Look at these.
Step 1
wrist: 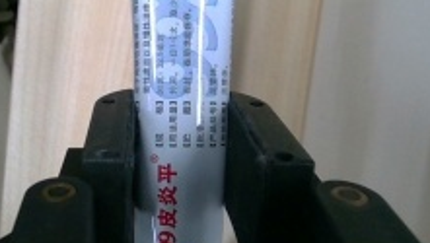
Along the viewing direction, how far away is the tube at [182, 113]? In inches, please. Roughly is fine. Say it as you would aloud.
Four inches.
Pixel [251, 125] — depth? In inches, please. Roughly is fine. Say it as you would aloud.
Four inches.
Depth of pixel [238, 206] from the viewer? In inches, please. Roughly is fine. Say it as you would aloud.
Four inches.
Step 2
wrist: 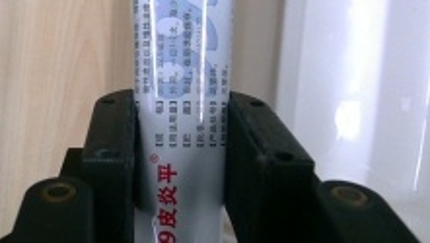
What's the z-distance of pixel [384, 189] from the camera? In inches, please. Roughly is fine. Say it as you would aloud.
Thirteen inches.
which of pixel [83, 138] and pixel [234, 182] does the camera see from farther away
Pixel [83, 138].
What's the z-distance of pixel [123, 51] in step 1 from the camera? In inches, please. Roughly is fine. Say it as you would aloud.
Eight inches.
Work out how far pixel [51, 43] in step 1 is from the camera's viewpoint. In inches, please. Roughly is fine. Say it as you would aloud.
Eight inches.
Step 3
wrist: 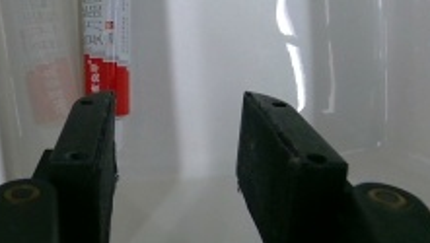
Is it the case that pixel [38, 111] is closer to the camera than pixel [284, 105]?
No.
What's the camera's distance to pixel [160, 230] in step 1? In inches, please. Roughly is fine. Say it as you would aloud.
Four inches.
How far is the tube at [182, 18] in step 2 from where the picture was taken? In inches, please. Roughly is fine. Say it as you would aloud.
Three inches.
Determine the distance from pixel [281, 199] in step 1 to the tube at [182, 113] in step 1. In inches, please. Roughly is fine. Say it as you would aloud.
One inch.
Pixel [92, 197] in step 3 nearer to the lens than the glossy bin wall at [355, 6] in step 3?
Yes.
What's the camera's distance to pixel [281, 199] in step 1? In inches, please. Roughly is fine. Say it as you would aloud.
Three inches.
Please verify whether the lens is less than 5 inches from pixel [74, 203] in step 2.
Yes.
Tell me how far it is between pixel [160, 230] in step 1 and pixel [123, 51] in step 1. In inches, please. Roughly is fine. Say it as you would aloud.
Five inches.
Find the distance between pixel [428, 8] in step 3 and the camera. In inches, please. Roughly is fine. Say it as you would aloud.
Ten inches.
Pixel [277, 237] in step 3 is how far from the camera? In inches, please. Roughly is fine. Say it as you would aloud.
Three inches.
